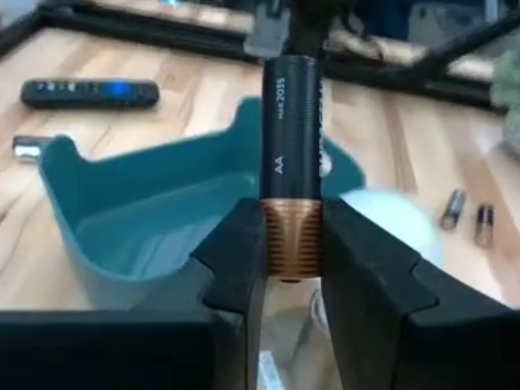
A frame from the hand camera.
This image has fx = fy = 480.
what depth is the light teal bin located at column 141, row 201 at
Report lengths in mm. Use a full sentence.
The camera is separated from the light teal bin located at column 141, row 201 by 388 millimeters.

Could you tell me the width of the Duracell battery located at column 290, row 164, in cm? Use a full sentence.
The span of the Duracell battery located at column 290, row 164 from edge to edge is 1.2 centimeters.

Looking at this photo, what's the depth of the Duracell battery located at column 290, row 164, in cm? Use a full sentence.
Relative to the camera, the Duracell battery located at column 290, row 164 sits at a depth of 9.9 centimeters.

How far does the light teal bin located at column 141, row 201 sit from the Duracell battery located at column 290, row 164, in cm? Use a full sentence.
The straight-line distance between the Duracell battery located at column 290, row 164 and the light teal bin located at column 141, row 201 is 30.8 centimeters.

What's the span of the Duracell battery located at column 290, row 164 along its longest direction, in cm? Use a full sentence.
The length of the Duracell battery located at column 290, row 164 is about 4.8 centimeters.

